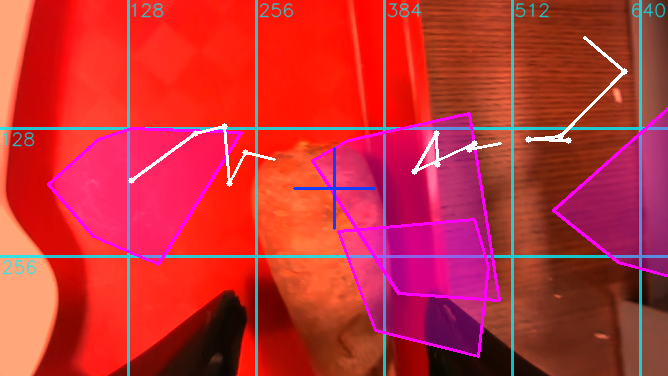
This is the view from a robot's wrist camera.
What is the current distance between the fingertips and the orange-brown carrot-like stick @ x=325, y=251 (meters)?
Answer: 0.029
